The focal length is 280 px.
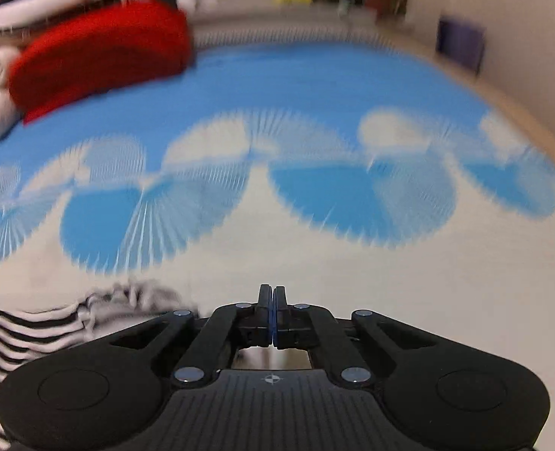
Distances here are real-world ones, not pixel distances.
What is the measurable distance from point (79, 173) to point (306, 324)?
46.6cm

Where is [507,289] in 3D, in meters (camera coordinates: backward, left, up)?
(-0.235, -0.258, -0.071)

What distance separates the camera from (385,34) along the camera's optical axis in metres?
1.071

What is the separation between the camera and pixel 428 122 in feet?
1.612

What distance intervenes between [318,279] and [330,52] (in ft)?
2.930

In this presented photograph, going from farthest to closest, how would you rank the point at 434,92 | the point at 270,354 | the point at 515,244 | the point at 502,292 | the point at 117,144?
the point at 434,92 → the point at 117,144 → the point at 515,244 → the point at 502,292 → the point at 270,354

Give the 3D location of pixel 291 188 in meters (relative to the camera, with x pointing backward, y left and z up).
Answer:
(-0.344, -0.017, 0.045)

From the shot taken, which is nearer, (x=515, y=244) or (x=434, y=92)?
(x=515, y=244)

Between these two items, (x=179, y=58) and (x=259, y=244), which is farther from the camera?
(x=179, y=58)

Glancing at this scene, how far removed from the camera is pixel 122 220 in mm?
312

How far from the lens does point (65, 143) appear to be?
468 mm

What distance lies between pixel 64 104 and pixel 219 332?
36.17 inches

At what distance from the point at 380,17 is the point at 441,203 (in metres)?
1.200

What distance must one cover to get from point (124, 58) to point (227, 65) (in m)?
0.302

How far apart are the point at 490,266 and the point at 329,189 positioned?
0.220m

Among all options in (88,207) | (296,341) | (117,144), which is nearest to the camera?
(296,341)

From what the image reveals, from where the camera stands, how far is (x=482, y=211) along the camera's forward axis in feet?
1.041

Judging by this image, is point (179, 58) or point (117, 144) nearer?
point (117, 144)

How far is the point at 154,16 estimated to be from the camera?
58.8cm

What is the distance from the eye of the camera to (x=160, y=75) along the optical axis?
0.663 meters

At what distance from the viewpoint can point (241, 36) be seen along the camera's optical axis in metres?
1.027

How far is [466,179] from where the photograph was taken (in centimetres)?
36.5

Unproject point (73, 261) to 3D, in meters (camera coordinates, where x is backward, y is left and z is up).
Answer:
(-0.268, 0.239, -0.041)
